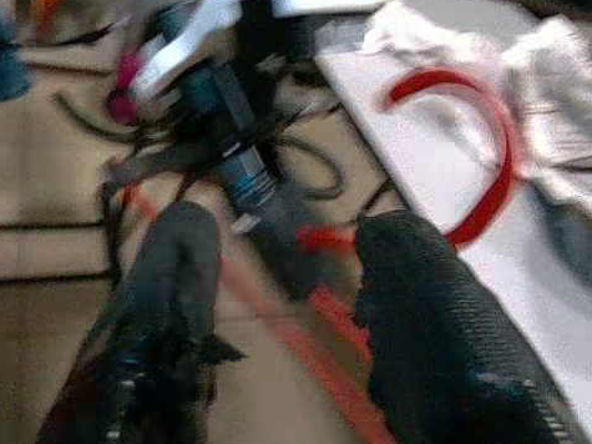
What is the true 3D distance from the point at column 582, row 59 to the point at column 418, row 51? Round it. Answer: 19 cm.
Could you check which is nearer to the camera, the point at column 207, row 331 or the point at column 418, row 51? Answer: The point at column 207, row 331.
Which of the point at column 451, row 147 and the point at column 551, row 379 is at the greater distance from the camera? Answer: The point at column 451, row 147.
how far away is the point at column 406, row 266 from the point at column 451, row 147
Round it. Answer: 47 cm.
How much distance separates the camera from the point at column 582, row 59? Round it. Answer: 56 cm.
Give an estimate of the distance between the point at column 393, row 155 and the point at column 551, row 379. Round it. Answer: 42 cm.
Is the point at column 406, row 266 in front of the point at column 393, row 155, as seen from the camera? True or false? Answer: True.
